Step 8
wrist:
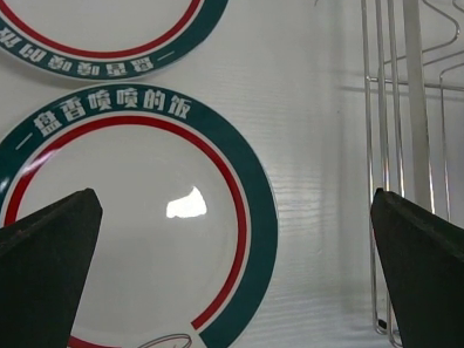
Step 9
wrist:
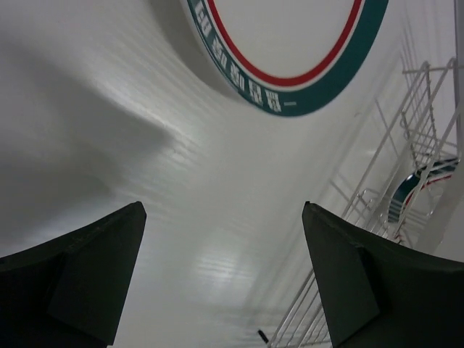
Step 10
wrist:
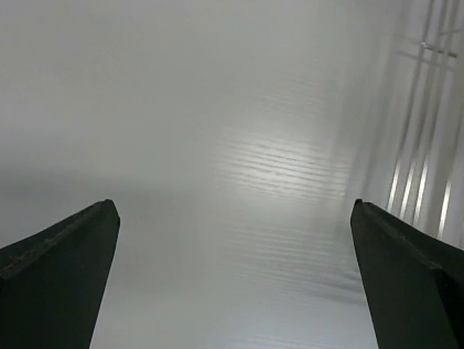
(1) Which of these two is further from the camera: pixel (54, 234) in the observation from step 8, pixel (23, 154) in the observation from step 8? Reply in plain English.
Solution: Pixel (23, 154) in the observation from step 8 is more distant.
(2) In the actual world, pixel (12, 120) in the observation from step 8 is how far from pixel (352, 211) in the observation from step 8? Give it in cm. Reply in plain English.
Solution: 25.3 cm
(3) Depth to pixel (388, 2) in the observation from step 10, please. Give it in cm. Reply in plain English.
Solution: Somewhere near 36.1 cm.
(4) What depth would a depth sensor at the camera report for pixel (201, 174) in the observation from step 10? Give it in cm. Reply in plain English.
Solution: Roughly 33.7 cm.
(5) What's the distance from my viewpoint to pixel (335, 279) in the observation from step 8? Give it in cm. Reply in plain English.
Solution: About 35.1 cm from the camera.
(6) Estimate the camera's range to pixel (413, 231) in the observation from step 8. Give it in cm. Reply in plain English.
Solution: About 11.0 cm from the camera.
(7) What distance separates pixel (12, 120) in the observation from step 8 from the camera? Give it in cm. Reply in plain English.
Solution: It's 30.3 cm away.
